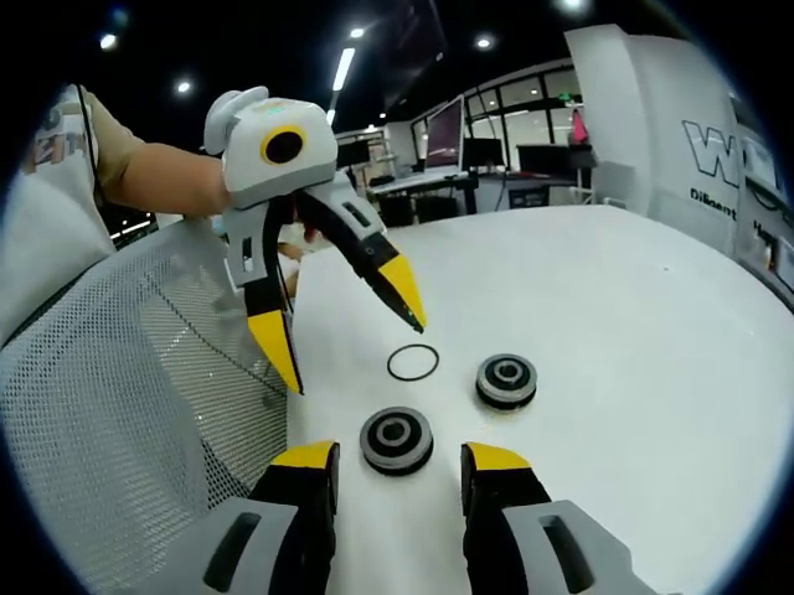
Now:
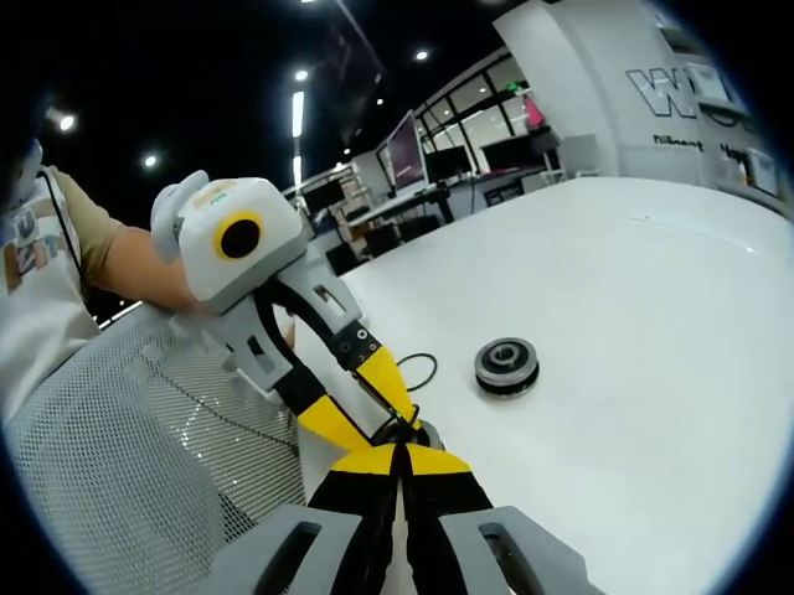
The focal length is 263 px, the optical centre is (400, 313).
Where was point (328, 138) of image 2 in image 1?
[368, 99]
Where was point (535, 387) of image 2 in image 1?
[528, 408]
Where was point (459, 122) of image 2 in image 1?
[502, 115]
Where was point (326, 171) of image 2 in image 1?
[357, 130]
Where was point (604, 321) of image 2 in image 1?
[604, 362]
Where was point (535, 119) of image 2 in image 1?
[579, 135]
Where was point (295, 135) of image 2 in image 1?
[336, 89]
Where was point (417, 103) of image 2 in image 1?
[466, 87]
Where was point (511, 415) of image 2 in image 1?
[503, 430]
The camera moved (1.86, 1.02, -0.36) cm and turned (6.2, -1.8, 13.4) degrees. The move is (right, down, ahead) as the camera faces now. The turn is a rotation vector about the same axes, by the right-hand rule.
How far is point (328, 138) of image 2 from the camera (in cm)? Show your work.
In image 1: (368, 99)
Lens distortion: too large to triangulate
Depth ≈ 296.6 cm
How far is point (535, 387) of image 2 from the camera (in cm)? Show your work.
In image 1: (528, 408)
Lens distortion: too large to triangulate
Depth ≈ 14.7 cm
